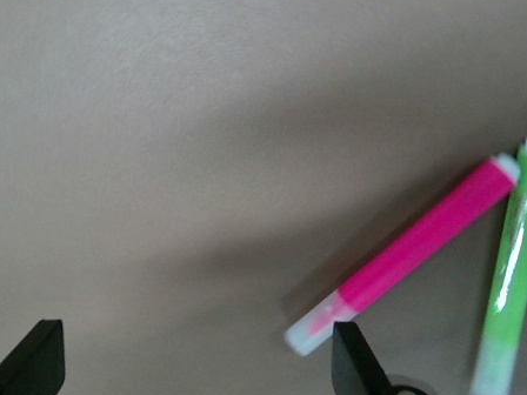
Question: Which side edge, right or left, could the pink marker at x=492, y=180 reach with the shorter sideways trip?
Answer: Right.

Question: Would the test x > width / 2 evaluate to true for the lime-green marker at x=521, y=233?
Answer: Yes.

